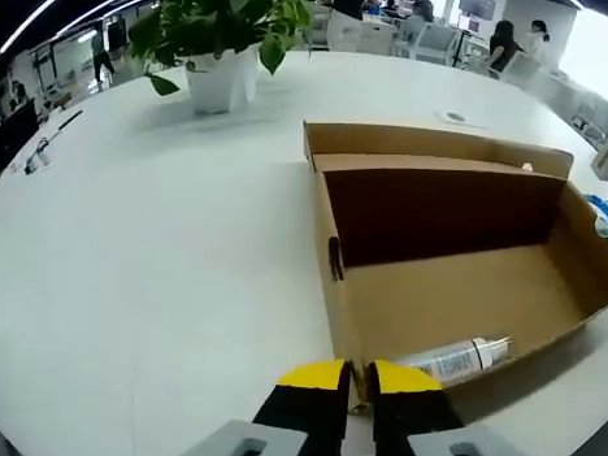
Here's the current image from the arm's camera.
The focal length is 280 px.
Q1. Range to the spot at (469, 122) (m)? Use a full sentence.
A1. Along the camera's viewing axis, the spot at (469, 122) is 0.5 meters out.

Q2. Can you see whether the spot at (451, 299) or the spot at (546, 79) is farther from the camera? Use a full sentence.
A2. Of the two, the spot at (451, 299) and the spot at (546, 79), the farther is the spot at (546, 79).

Q3. Relative to the camera, is the spot at (282, 316) farther off than the spot at (555, 64)? Return a boolean.
A3. false

Q4. Looking at this photo, what's the depth of the spot at (351, 11) (m)? Use a full sentence.
A4. In this image, the depth of the spot at (351, 11) is roughly 2.0 meters.

